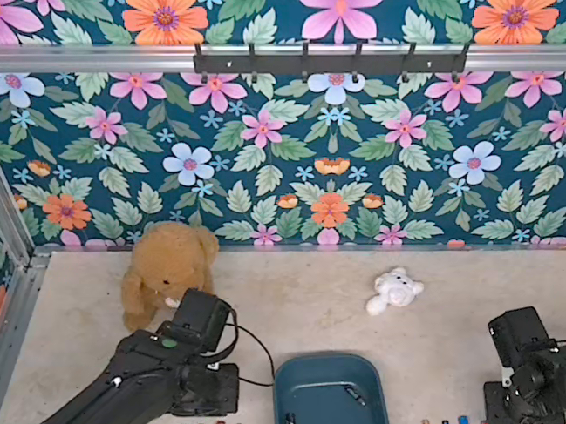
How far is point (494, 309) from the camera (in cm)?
114.2
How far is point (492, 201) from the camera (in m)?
1.192
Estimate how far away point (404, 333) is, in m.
1.108
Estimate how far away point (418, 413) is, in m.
1.003
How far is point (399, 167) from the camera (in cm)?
113.0
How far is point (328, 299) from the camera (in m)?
1.151
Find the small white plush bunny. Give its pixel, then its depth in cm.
(393, 287), 111.9 cm
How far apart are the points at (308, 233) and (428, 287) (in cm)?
25.5
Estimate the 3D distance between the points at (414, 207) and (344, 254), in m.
0.159
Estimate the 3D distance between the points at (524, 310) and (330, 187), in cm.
48.8
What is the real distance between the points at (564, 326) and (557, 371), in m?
0.480
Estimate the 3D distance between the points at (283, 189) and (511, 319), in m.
0.527
